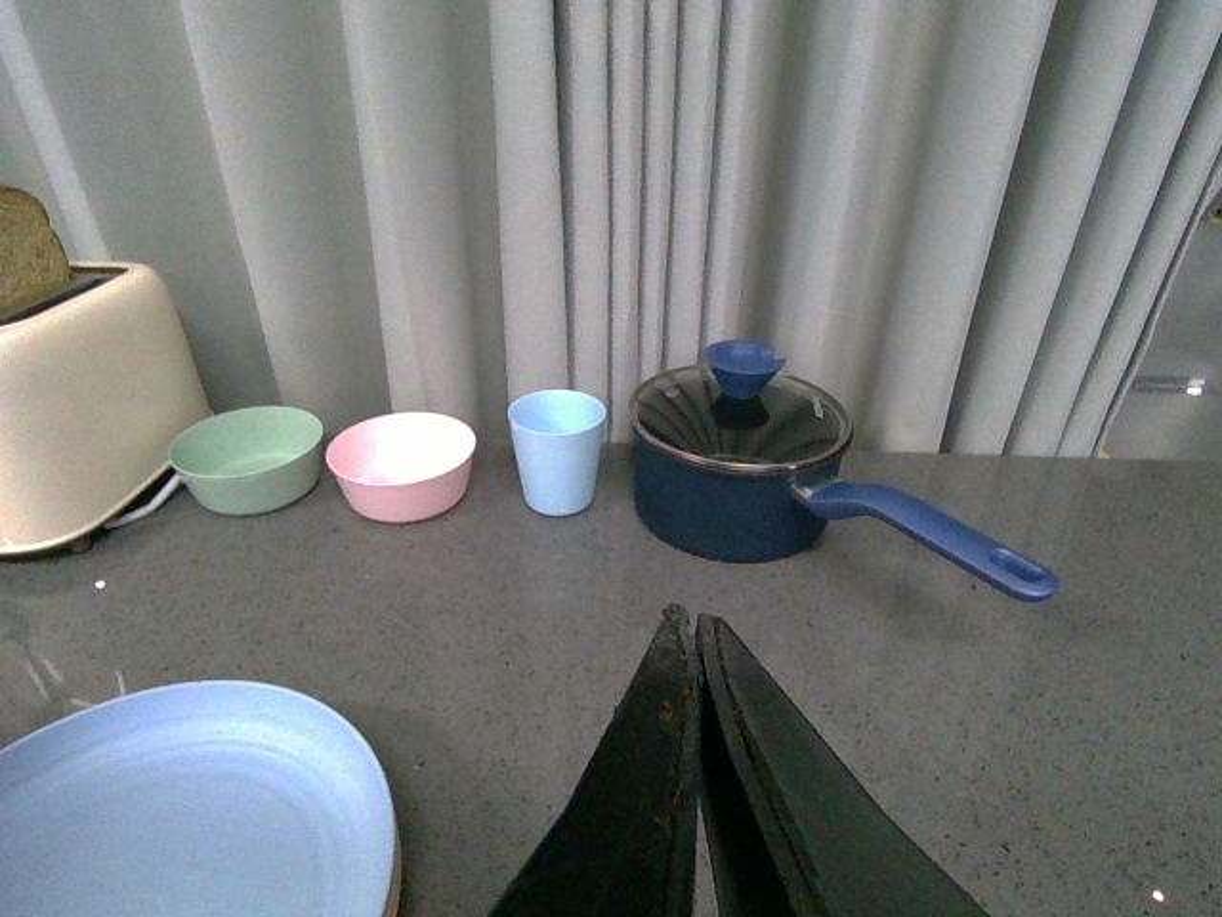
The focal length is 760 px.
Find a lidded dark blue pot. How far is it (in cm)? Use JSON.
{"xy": [741, 465], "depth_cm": 51.2}
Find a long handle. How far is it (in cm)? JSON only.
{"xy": [946, 537], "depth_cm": 43.7}
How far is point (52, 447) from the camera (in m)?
0.525
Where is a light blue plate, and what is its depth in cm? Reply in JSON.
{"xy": [182, 803], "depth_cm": 36.4}
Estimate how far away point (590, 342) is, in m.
0.662
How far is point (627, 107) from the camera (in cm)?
55.1
